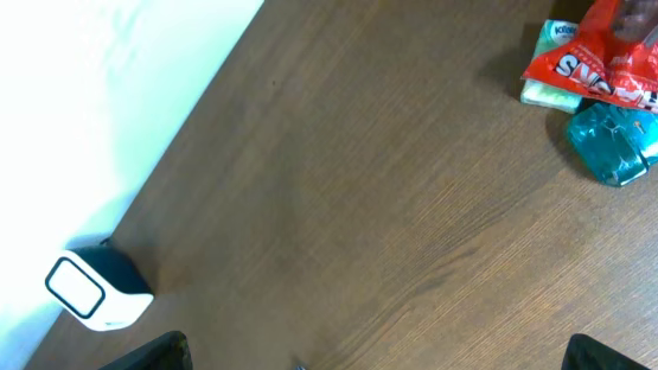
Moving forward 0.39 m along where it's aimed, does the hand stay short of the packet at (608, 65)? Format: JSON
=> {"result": false}
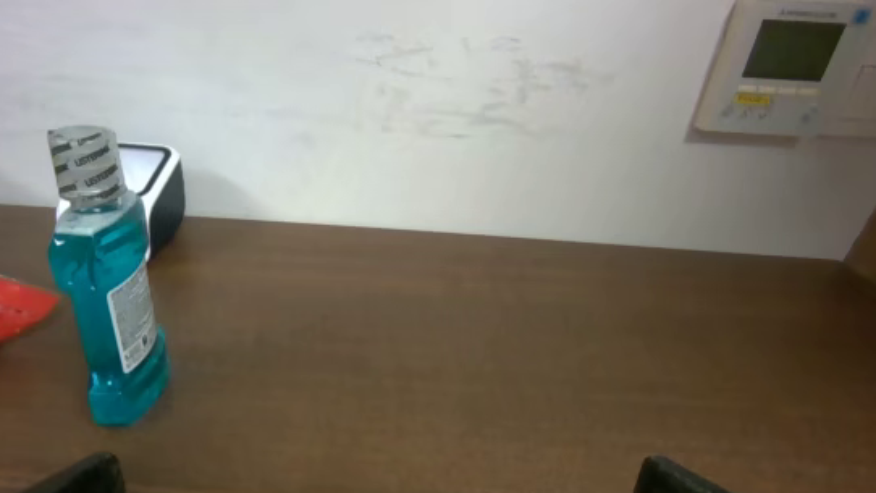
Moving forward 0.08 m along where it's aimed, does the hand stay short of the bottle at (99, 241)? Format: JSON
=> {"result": true}
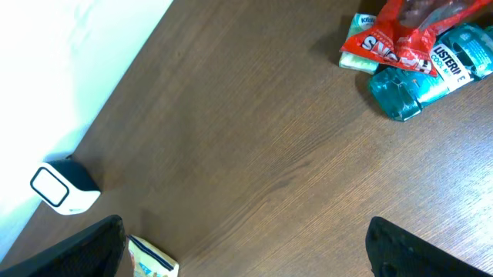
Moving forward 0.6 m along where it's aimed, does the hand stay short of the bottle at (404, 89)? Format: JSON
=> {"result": false}
